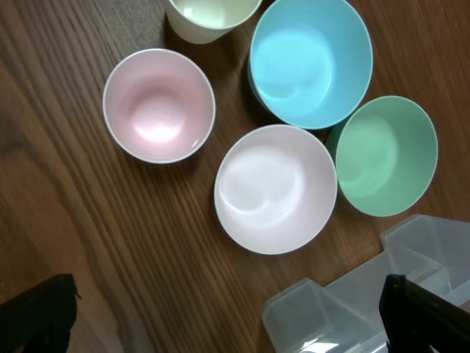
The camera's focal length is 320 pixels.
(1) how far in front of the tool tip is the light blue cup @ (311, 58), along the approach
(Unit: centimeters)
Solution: 27.4
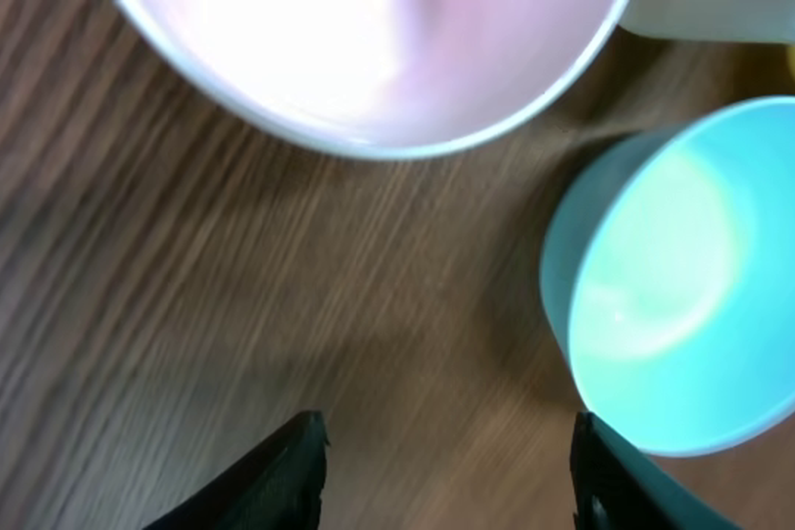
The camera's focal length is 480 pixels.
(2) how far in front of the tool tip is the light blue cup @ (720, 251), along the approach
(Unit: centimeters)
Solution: 11.5
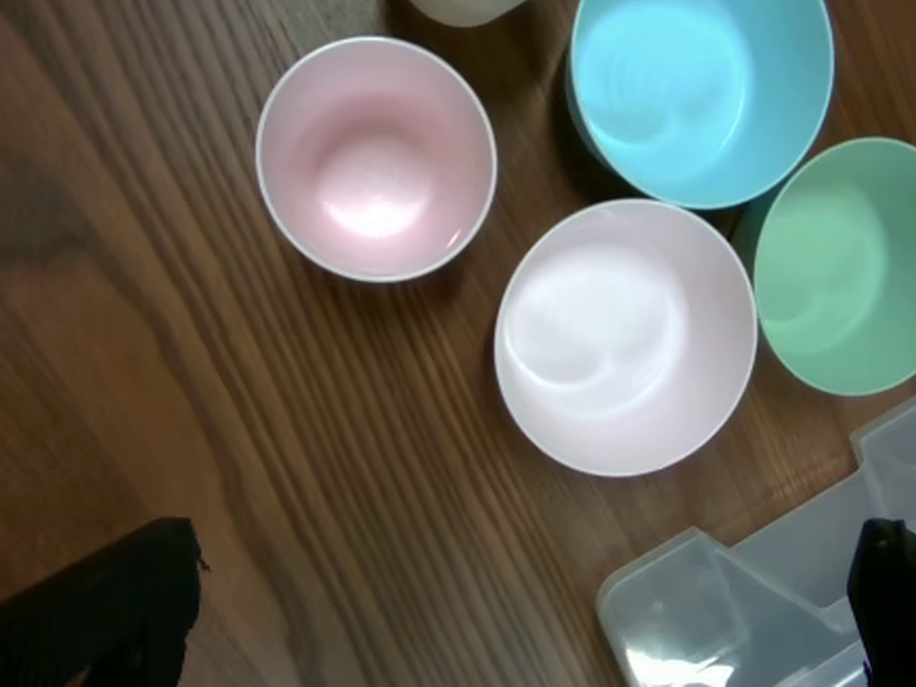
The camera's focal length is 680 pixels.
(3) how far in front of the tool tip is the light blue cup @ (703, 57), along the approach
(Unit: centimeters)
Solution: 27.4
